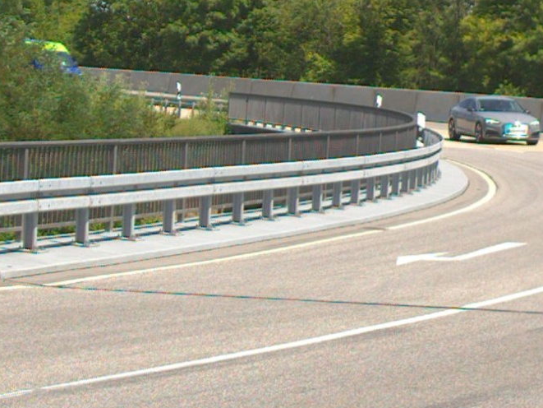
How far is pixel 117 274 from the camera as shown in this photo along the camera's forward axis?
86.2 feet

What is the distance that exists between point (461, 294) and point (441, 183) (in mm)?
21708

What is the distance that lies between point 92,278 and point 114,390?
892 centimetres

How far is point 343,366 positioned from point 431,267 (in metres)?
10.4

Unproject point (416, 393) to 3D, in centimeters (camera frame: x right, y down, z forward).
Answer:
(85, 110, 1657)

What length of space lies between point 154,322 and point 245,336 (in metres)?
1.12

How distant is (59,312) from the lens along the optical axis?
21446 millimetres

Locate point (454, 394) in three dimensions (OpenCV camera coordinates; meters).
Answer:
(1.08, 1.11, 16.61)

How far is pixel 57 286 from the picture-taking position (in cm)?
2419

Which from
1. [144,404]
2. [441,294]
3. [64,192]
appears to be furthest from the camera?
[64,192]

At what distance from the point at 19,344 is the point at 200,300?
4.55 metres

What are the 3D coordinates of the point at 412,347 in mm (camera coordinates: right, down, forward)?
(977, 985, 19549)

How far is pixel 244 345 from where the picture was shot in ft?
63.4

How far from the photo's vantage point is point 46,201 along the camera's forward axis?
26598 mm

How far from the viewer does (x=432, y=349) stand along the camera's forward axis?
1959 centimetres

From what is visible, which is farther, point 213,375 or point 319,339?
point 319,339

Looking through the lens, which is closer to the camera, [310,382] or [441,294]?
[310,382]

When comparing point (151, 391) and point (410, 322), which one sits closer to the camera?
point (151, 391)

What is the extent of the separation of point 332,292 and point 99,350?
6.16 meters

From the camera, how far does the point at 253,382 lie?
16953 millimetres

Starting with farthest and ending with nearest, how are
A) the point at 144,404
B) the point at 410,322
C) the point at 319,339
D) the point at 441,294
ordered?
the point at 441,294 > the point at 410,322 > the point at 319,339 > the point at 144,404

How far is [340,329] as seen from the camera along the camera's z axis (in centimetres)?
2099

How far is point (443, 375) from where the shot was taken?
57.5 feet
